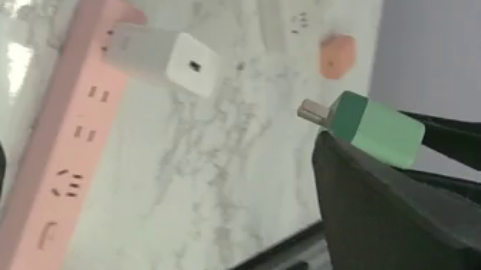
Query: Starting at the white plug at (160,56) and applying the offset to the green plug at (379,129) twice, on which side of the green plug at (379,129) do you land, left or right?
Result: Right
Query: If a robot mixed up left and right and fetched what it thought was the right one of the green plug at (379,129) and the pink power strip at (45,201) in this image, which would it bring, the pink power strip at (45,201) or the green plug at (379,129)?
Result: The pink power strip
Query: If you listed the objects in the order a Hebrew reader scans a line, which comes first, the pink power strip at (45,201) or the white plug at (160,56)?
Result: The white plug
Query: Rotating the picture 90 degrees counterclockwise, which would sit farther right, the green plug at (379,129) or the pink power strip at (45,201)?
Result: The pink power strip
